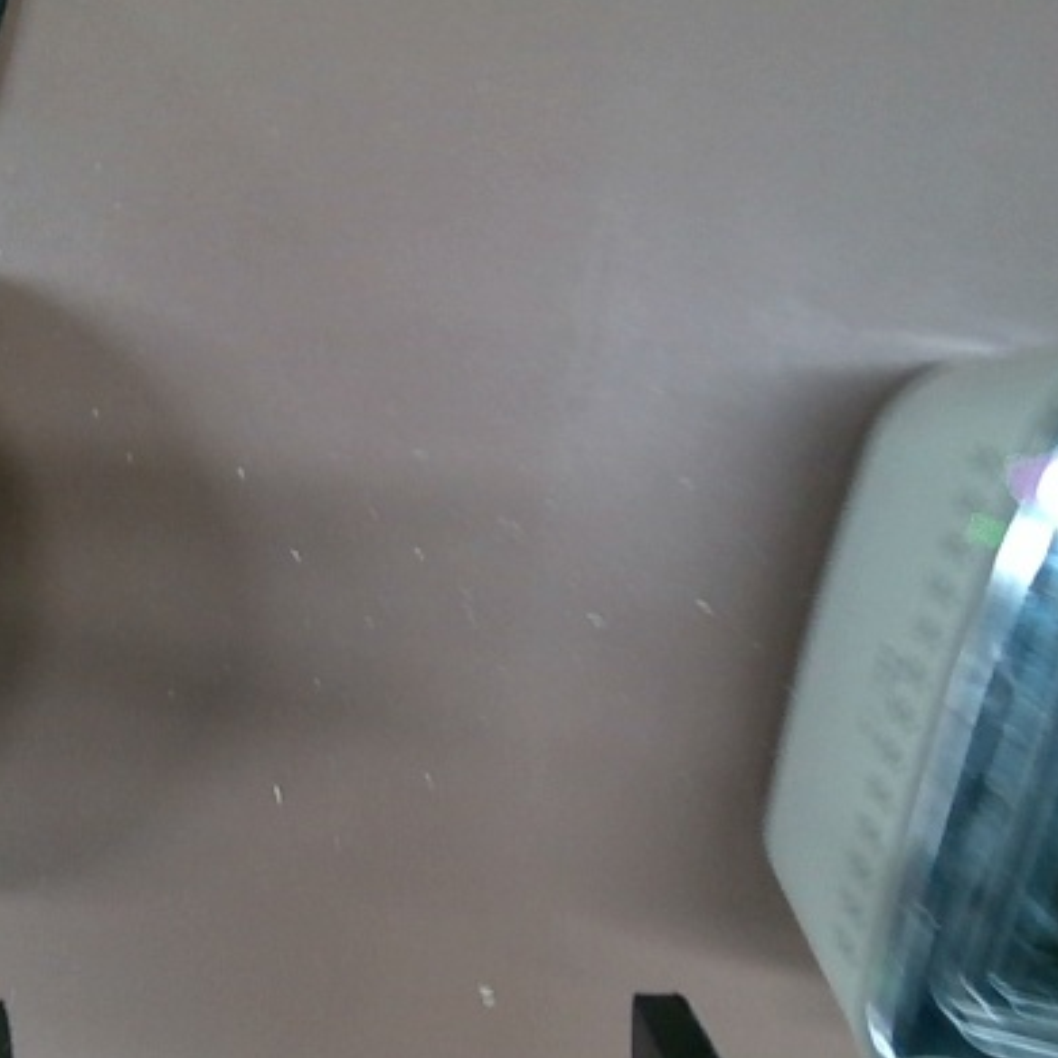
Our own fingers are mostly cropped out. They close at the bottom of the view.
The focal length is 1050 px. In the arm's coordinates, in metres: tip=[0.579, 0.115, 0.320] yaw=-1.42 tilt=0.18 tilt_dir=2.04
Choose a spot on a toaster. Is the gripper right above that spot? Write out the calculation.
Toaster: at (874, 763)
Spot straight below the gripper: (482, 641)
Error right in the image ≈ 0.138 m
Error up in the image ≈ -0.016 m
Image right, in the arm's axes = (cos(yaw), sin(yaw)) = (cos(-1.42), sin(-1.42)) = (0.150, -0.989)
Image up, in the arm's axes = (-sin(yaw), cos(yaw)) = (0.989, 0.150)
Move = error right · image right + error up · image up = 0.138 · (0.150, -0.989) + (-0.016) · (0.989, 0.150) = (0.005, -0.139) m
Target = tip + move = (0.579, 0.115) + (0.005, -0.139) = (0.584, -0.024) m
Distance to move = √(0.005² + (-0.139)²) = 0.139 m
Lined up (within 0.02 m)? 0.139 ≥ 0.02, so no
